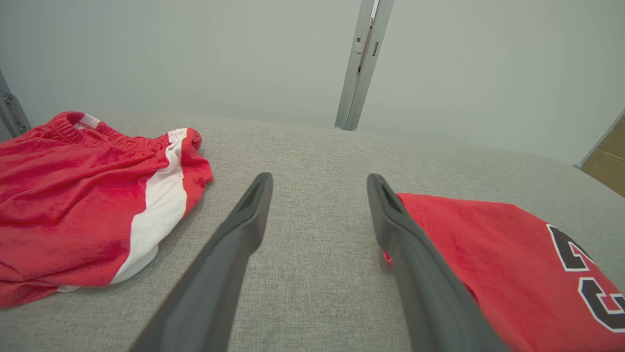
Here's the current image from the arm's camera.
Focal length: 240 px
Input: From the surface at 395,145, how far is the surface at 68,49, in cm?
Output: 85.6 cm
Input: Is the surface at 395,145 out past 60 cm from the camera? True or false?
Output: false
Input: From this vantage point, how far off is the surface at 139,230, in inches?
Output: 6.8 in
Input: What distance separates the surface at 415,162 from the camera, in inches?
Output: 14.8 in
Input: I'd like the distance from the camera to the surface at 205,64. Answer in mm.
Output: 635 mm
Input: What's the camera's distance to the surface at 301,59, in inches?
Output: 25.4 in
